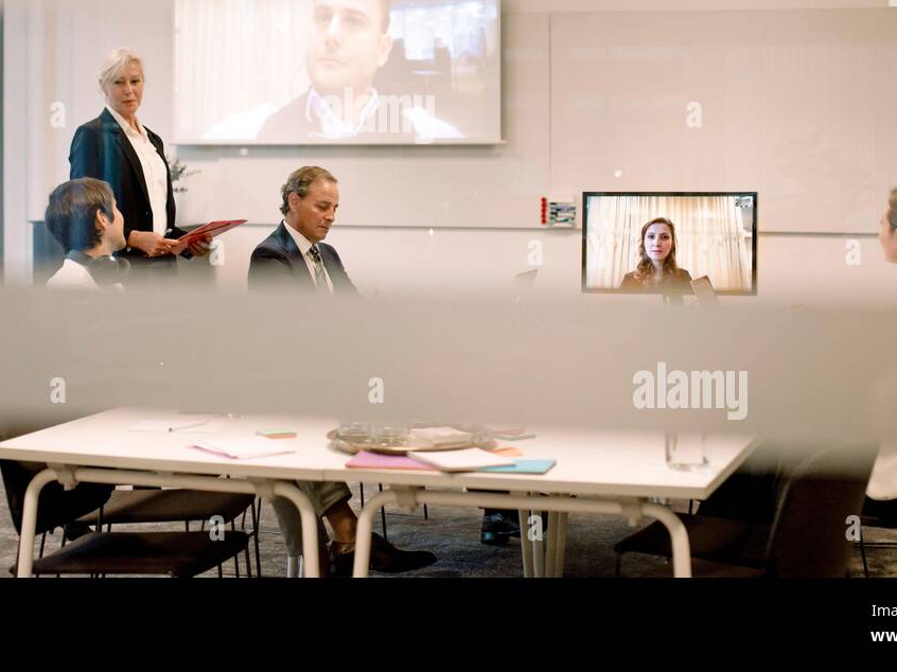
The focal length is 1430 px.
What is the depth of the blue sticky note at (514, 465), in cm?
316.6
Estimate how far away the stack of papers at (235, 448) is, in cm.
335.5
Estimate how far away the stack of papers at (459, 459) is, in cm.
323.8
